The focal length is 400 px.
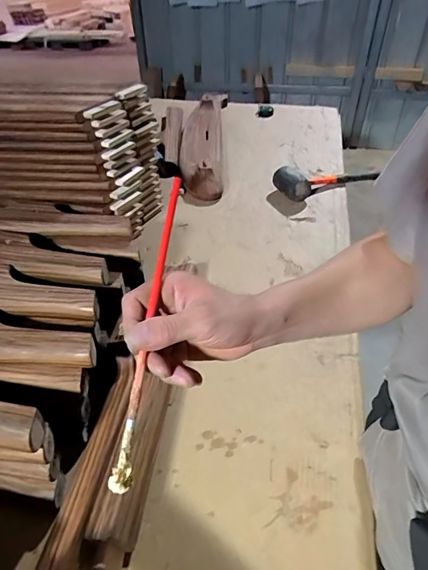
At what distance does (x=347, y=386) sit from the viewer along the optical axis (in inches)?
26.12

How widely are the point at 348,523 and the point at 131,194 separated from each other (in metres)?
0.763

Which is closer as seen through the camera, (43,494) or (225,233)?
(43,494)

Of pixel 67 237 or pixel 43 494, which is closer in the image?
pixel 43 494

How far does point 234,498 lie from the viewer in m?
0.534

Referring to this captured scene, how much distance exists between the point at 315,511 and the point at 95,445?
299 mm

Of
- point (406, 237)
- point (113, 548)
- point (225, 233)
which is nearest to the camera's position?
point (406, 237)

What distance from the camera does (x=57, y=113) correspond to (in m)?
0.805

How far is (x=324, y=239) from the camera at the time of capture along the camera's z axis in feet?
3.266

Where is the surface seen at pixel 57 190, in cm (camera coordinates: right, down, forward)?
(-35.3, -21.2, 89.3)

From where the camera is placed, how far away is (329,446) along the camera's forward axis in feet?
1.905

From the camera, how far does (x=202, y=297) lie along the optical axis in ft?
1.070

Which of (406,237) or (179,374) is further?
(406,237)

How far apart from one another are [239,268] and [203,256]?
94 millimetres

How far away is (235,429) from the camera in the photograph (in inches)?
23.92

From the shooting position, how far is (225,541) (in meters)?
0.497

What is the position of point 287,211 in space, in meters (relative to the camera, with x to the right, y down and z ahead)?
(0.210, -0.210, 1.132)

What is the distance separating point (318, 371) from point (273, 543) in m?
0.285

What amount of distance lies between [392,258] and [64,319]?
1.554 ft

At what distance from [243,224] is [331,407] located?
57.6 cm

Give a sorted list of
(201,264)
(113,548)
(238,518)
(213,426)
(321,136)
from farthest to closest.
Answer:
1. (321,136)
2. (201,264)
3. (213,426)
4. (238,518)
5. (113,548)

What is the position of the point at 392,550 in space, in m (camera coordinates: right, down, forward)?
(0.199, 0.296, 0.443)

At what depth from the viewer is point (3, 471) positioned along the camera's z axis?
50.5 centimetres
